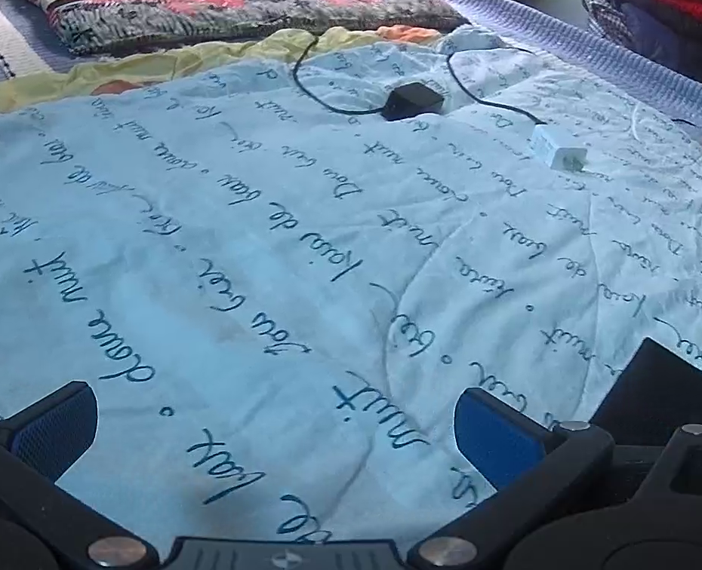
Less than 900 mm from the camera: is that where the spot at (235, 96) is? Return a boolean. true
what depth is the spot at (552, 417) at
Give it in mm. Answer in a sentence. The camera is separated from the spot at (552, 417) by 267 mm.
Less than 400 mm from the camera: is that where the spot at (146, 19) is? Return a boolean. false
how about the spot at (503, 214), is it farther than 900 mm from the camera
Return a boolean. false
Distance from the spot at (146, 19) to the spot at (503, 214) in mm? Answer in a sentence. The real-world distance between the spot at (503, 214) and the spot at (146, 19) is approximately 618 mm.
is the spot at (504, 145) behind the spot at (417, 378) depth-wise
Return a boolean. true
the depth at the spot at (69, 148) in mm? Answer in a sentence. The camera's distance to the spot at (69, 148) comes out to 380 mm.
